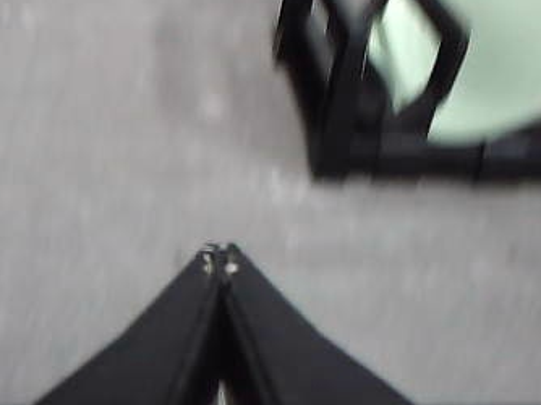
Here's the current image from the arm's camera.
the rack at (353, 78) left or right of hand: right
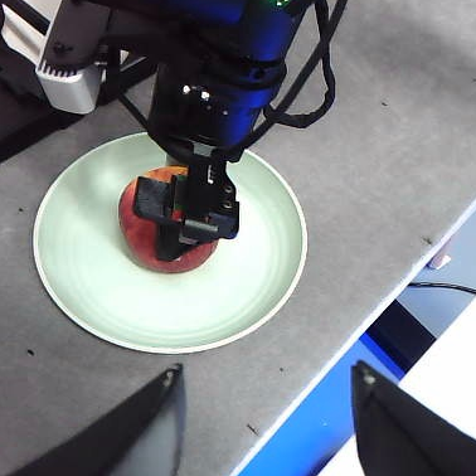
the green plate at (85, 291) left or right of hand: left
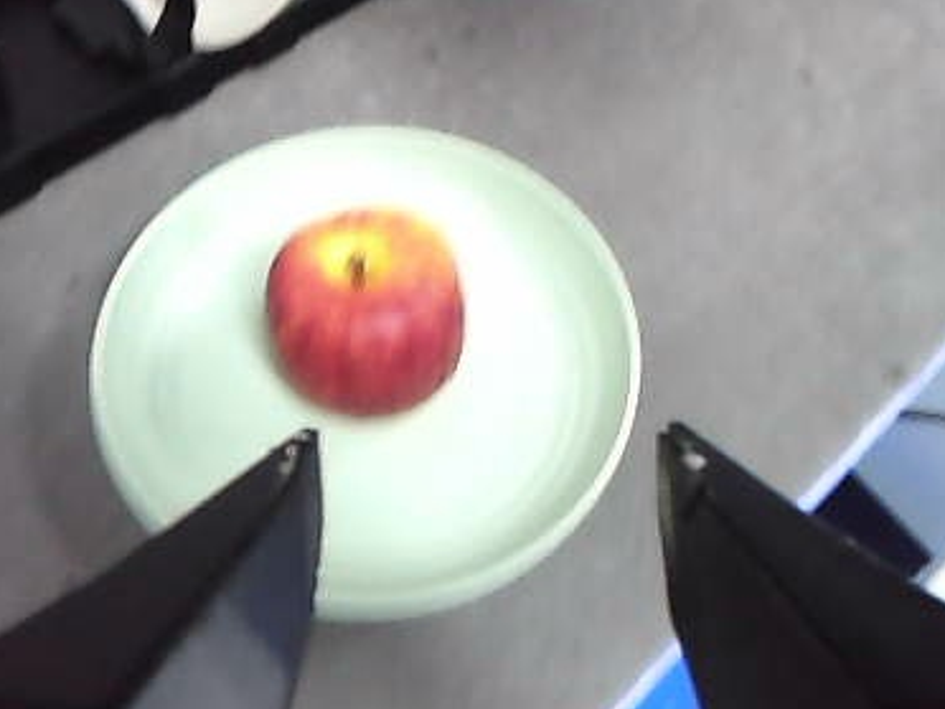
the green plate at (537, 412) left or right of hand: right
